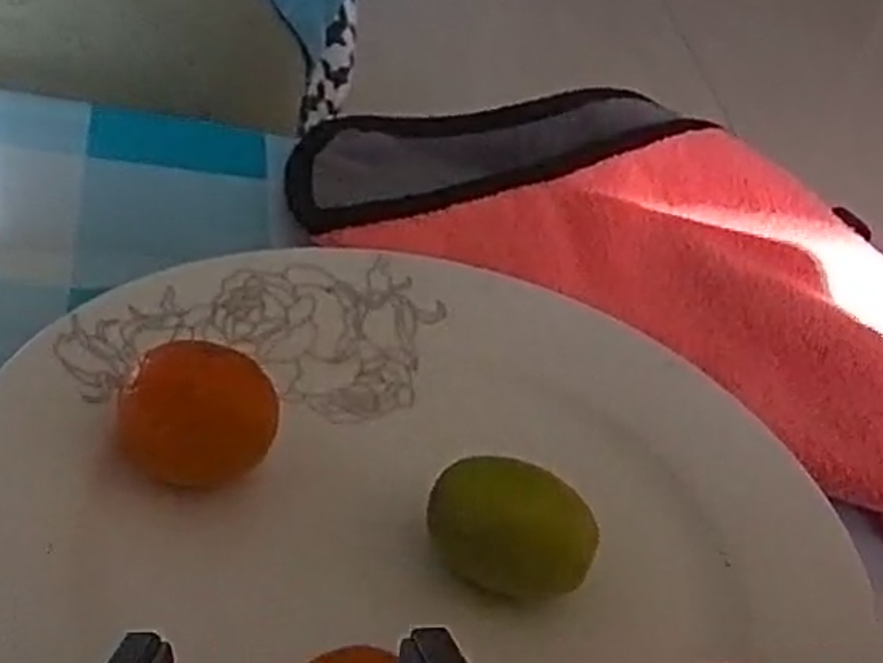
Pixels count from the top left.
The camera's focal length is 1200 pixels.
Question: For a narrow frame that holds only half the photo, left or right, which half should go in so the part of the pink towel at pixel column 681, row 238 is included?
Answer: right

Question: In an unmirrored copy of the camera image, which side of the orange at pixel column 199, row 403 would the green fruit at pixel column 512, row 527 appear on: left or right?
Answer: right

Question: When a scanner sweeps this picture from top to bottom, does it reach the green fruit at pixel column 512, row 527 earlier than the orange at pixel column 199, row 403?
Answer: no

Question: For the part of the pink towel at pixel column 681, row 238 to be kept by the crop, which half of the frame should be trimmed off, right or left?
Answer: left

